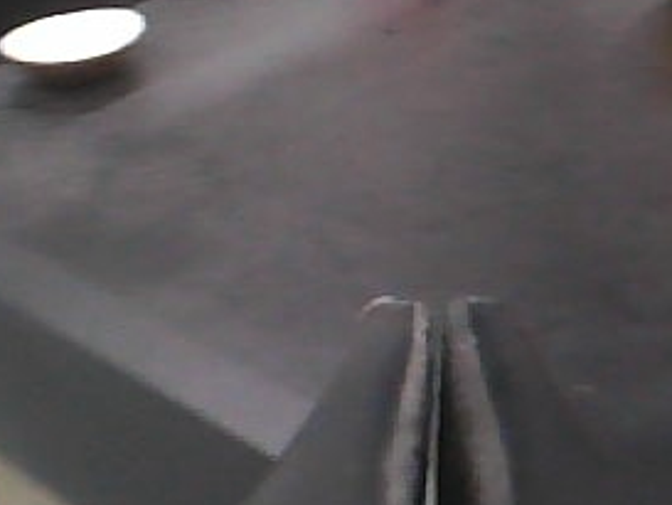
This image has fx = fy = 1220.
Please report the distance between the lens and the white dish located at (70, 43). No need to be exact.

It's roughly 75 cm from the lens.

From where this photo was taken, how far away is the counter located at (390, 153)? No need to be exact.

I'd estimate 65 cm.

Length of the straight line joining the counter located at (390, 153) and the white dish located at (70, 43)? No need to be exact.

23 cm

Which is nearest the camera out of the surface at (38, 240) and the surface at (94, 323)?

Should be the surface at (94, 323).

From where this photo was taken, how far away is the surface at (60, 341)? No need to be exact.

Its depth is about 45 cm.

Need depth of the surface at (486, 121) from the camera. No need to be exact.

Its depth is about 67 cm.

